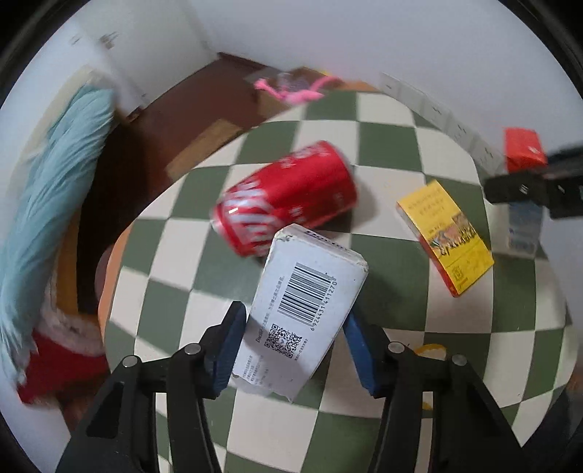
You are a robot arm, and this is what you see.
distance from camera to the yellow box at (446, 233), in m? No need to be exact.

0.18 meters

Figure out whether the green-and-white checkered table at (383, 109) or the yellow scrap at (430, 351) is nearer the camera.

the yellow scrap

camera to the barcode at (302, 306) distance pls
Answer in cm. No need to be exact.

10 centimeters

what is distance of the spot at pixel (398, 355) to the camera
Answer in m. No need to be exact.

0.07 meters

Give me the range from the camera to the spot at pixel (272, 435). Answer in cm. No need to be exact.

16 centimeters

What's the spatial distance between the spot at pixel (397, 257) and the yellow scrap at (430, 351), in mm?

95 millimeters

